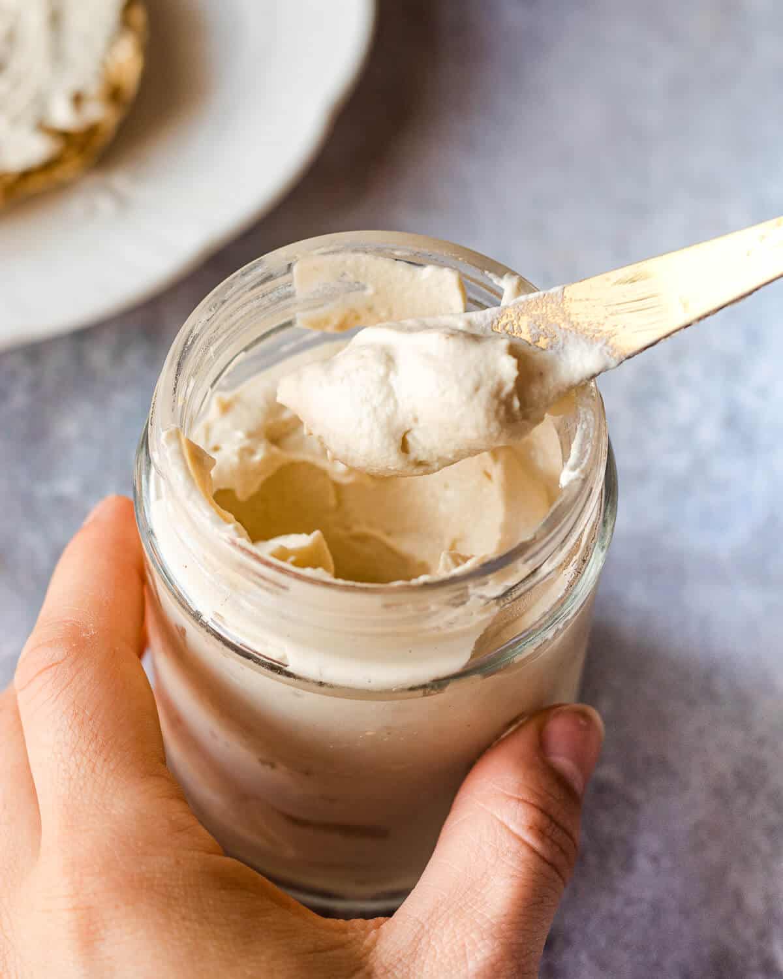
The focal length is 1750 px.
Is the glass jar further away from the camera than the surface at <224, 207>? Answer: No.
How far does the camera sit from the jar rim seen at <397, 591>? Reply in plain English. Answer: Approximately 0.250 m.
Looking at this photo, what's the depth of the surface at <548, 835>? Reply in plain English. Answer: Somewhere near 0.277 m.
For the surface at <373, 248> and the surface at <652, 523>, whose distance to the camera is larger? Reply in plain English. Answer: The surface at <652, 523> is further away.
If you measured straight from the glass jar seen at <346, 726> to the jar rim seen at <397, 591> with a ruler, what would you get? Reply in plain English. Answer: I'd say 0.032 m.
